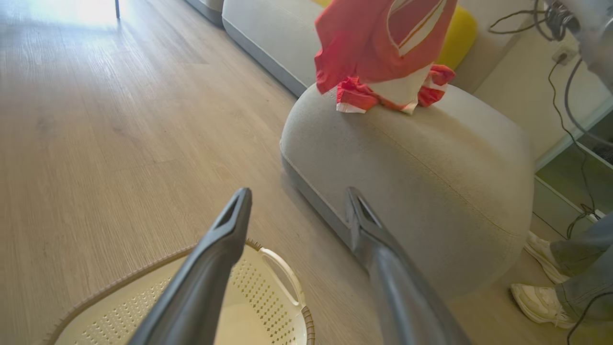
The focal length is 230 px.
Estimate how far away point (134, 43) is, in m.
1.029
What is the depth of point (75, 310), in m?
0.251
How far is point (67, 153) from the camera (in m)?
0.556
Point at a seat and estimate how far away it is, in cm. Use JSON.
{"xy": [430, 168], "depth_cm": 42.3}
